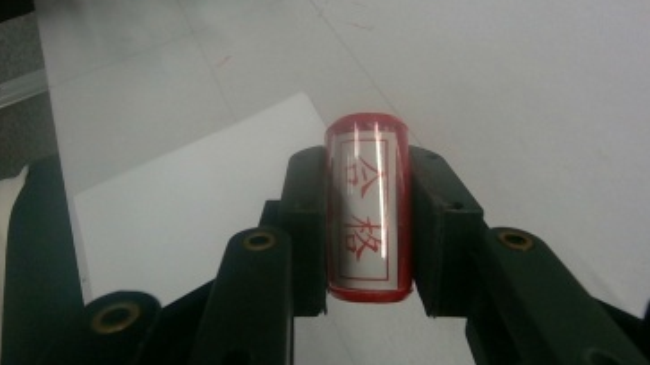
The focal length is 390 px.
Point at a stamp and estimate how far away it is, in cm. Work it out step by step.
Position in the image: (367, 206)
Opposite edges: (368, 113), (368, 301)
Apparent size = 301 - 113 = 188 px
Physical size: about 4.3 cm
Depth = focal length * physical size / apparent size = 390 * 4.3 / 188 = 8.9 cm
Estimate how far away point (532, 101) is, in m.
0.244
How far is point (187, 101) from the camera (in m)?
0.258
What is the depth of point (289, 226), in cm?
7.6
